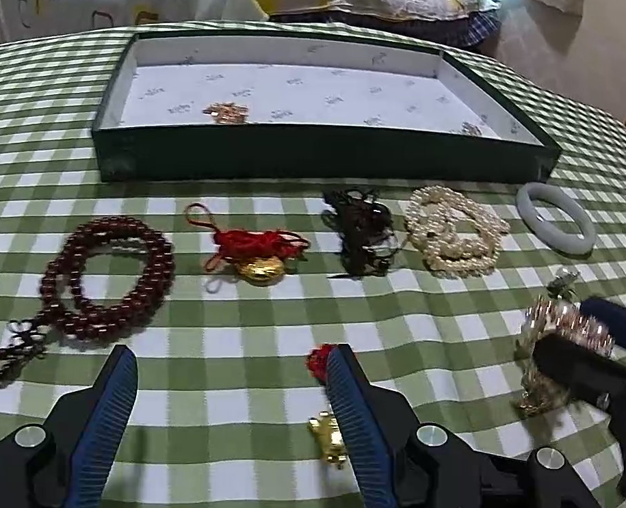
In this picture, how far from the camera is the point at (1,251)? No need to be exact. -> 0.17 m
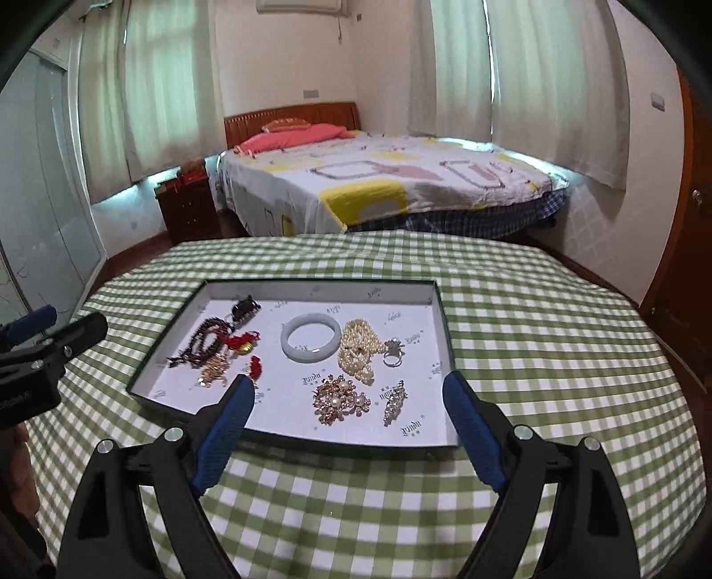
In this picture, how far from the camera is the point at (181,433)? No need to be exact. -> 0.07 m
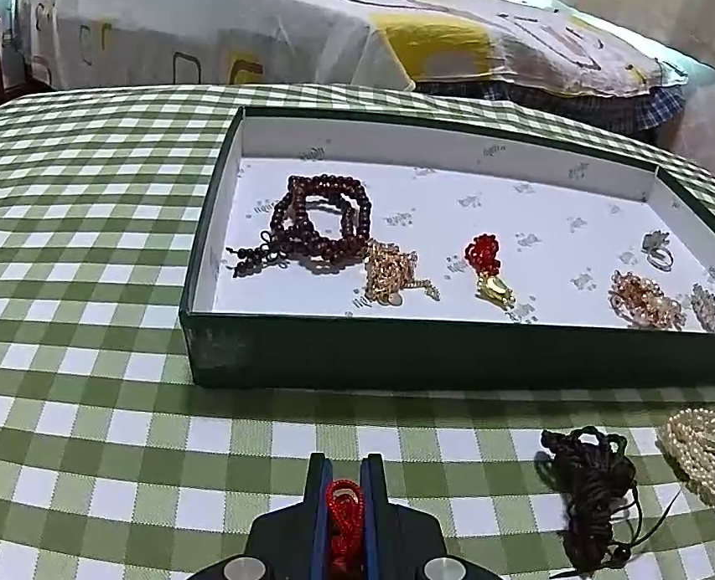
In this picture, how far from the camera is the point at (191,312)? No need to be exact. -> 0.16 m
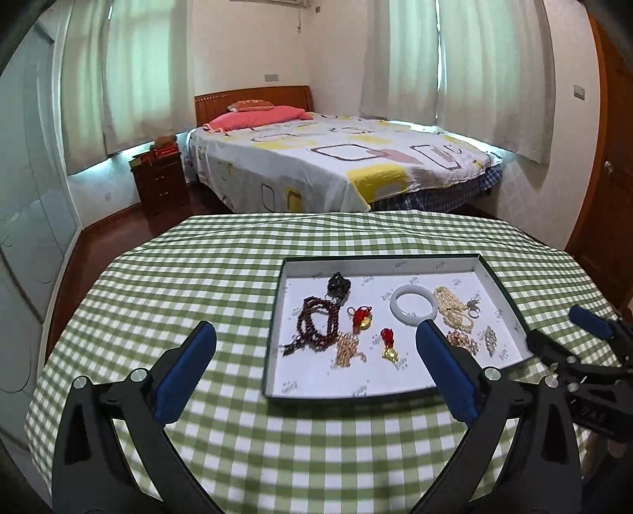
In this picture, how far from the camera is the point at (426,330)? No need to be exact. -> 0.10 m
